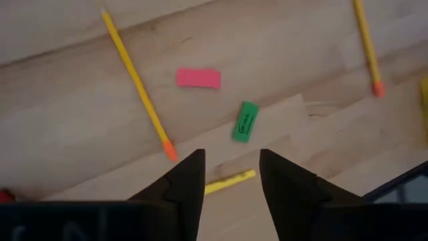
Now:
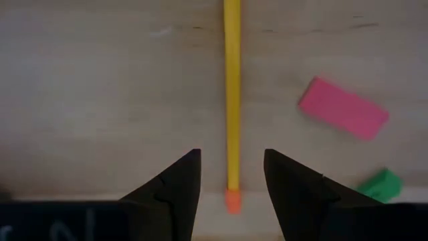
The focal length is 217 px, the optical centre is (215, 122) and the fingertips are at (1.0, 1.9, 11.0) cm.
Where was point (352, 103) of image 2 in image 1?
[200, 73]
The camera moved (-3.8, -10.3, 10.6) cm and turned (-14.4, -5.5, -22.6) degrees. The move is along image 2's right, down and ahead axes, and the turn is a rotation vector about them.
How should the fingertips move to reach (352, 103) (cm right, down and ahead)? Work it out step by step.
Match in image 1: (200, 73)
Lens distortion: small
Without the rotation = (200, 73) rotated by (14.4, 5.5, 22.6) degrees = (253, 14)
Disparity in x = 253 - 352 = -99 px
Pixels from centre = 253 - 215 = 38 px
Depth = (focal length · move right - pixels from centre · move ahead) / disparity = (217 · (-3.8) - 38 · 10.6) / (-99) = (-824.6 - 402.8) / (-99) = -1227.4 / (-99) = 12.4 cm
Right of the camera = (x - centre x) · depth / focal length = (352 - 215) · 12.4 / 217 = 7.8 cm
Down from the camera = (y - centre y) · depth / focal length = (103 - 122) · 12.4 / 217 = -1.1 cm
Offset = (right, down, depth) - fingertips = (7.8, -1.1, 12.4) - (1.0, 1.9, 11.0) = (6.8, -3.0, 1.4) cm
Is that point where the fingertips would close? no
